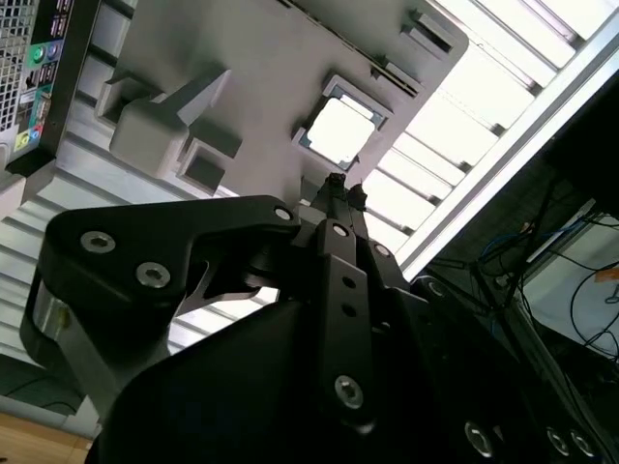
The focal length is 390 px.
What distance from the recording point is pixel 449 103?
31.0 cm

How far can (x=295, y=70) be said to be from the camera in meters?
0.293

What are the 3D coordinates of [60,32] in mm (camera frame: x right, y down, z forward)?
(-173, -138, 265)

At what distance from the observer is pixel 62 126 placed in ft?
1.010

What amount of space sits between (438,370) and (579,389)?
212.6 centimetres

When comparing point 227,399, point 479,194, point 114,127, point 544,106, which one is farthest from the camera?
point 479,194

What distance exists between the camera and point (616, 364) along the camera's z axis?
159.6cm

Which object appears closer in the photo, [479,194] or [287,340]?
[287,340]

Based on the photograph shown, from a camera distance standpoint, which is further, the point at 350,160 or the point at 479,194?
the point at 479,194

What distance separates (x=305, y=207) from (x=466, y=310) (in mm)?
64

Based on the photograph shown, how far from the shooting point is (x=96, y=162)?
0.343m

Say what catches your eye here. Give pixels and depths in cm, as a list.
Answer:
- cpu [338, 130]: 30.2 cm

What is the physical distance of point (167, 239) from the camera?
0.085 metres

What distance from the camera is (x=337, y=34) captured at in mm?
273

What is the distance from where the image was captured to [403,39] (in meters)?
0.279

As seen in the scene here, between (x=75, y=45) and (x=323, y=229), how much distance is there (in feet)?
0.882

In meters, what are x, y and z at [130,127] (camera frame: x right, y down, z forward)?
(-0.082, -0.047, 0.175)

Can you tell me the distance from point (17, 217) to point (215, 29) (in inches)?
10.80
